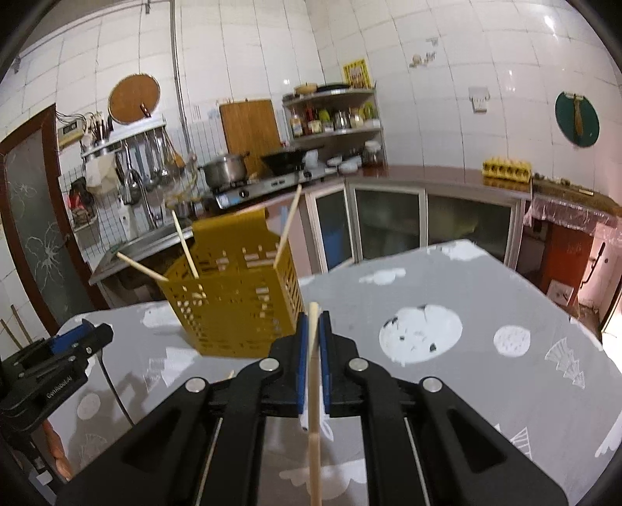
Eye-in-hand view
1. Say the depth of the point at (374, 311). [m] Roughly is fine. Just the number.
0.32
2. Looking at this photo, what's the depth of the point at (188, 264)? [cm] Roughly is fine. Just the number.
30
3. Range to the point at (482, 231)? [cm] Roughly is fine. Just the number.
95
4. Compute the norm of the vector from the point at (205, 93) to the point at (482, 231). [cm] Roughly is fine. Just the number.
188
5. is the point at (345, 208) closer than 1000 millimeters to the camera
No
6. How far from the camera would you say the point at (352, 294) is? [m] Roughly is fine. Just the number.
0.36
